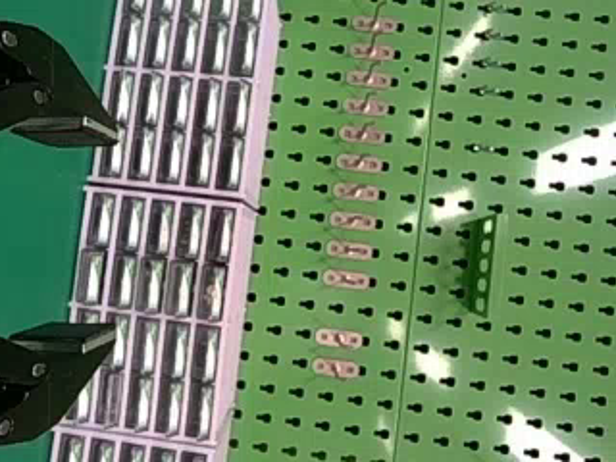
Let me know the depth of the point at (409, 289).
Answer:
Roughly 27.8in.
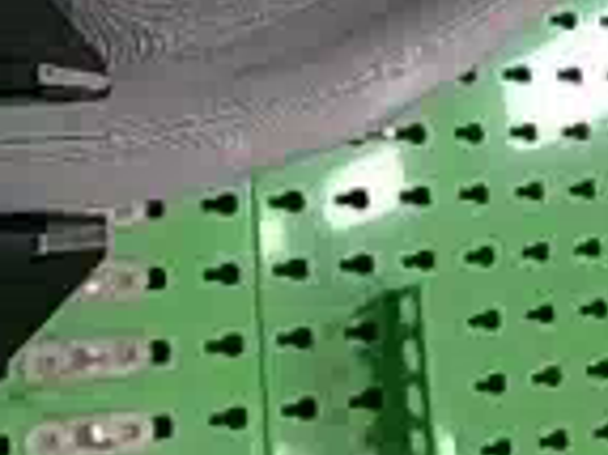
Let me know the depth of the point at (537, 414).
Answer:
Roughly 28.2in.
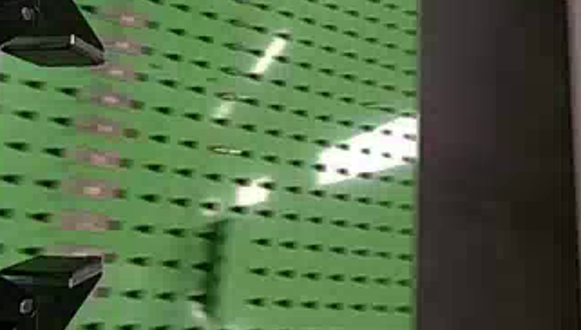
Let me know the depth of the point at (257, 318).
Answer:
Roughly 25.8in.
